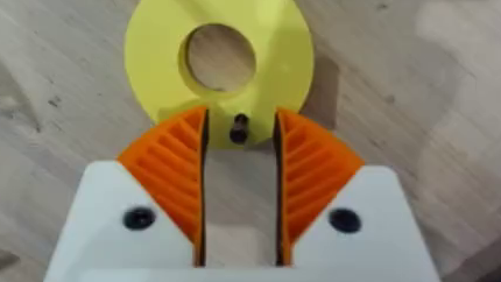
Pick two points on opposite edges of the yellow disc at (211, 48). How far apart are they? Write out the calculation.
Real span ≈ 9.0 cm
Endpoints: (134, 14), (307, 91)
Span in the image = √((307 − 134)² + (91 − 14)²) = 189 px
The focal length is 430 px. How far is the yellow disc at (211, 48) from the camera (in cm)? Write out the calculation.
Distance from the camera = focal length × real span ÷ span in the image = 430 × 9.0 ÷ 189 = 20.5 cm
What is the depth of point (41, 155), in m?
0.251
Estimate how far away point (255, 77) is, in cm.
20.3
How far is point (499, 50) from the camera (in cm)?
20.0
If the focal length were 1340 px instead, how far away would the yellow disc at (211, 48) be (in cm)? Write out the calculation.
Distance from the camera = focal length × real span ÷ span in the image = 1340 × 9.0 ÷ 189 = 63.8 cm
